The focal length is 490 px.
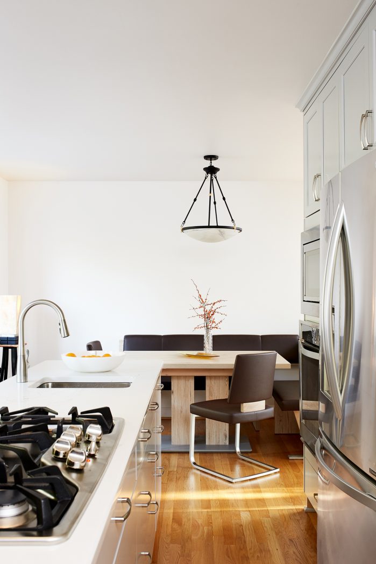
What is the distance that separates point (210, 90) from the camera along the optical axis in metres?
3.23

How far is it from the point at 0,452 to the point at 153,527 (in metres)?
1.27

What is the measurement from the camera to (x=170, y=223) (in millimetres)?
5967

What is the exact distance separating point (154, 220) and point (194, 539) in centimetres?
402

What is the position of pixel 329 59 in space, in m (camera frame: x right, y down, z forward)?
(0.76, -1.20, 2.67)

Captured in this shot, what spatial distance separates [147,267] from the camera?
235 inches

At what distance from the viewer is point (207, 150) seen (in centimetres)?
463

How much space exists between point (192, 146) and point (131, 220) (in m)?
1.73

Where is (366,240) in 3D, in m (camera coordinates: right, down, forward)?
(0.56, -0.13, 1.55)

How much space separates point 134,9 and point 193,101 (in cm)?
117

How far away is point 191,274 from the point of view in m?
5.96

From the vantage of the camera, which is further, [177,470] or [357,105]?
[177,470]

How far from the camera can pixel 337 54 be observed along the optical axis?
2536 mm

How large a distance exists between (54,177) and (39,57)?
10.2 feet

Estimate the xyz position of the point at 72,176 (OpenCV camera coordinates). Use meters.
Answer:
(-1.33, -1.22, 5.70)

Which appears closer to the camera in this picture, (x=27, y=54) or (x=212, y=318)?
(x=27, y=54)

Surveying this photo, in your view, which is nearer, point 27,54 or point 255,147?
point 27,54

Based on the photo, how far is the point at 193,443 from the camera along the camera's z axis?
3.67 meters

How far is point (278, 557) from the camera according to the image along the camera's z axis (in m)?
2.37

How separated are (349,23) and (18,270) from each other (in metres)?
4.79

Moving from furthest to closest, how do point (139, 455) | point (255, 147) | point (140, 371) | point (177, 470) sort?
point (255, 147)
point (177, 470)
point (140, 371)
point (139, 455)

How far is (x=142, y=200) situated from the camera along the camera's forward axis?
598 centimetres

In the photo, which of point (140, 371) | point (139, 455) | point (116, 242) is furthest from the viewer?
point (116, 242)
